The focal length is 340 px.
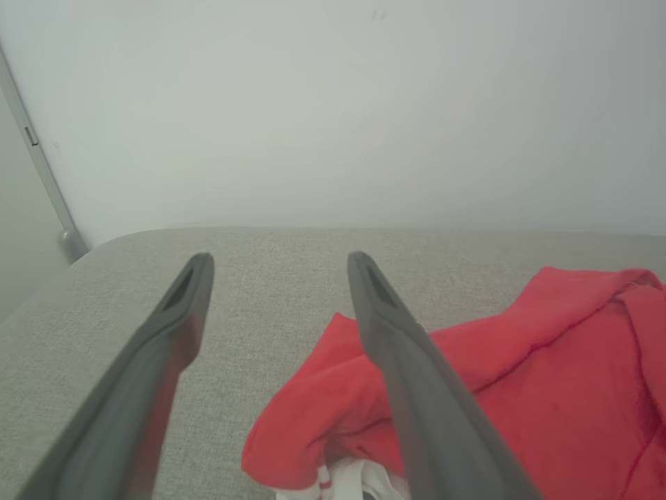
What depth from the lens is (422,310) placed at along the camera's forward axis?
0.986ft

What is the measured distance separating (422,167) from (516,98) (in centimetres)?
16.5

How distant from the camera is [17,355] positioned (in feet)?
0.861

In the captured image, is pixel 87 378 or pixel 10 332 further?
pixel 10 332

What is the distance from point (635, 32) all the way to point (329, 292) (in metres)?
0.565

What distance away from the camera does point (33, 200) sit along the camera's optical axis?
59.5 centimetres

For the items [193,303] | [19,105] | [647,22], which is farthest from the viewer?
[19,105]

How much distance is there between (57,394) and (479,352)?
28.8cm

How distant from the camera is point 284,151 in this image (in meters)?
0.590

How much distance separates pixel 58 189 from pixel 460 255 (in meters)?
0.776

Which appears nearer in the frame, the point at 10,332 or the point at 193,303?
the point at 193,303

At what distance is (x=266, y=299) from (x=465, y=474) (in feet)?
0.907

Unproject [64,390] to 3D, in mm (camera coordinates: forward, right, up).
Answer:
(231, -200, -106)

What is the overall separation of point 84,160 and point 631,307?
0.807 metres

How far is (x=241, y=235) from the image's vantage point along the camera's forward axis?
44.2 centimetres

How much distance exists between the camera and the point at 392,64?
0.513 m

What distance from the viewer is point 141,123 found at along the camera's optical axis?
57.4cm

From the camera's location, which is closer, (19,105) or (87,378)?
(87,378)

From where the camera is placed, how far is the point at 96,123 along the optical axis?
57.5 centimetres

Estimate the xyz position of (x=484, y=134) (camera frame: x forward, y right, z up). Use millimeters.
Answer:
(562, 239, 185)

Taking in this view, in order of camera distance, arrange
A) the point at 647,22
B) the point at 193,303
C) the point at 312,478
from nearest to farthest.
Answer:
the point at 193,303
the point at 312,478
the point at 647,22

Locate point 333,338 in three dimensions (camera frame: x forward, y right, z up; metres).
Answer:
(0.244, -0.001, -0.062)

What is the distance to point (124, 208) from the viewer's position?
0.672 meters
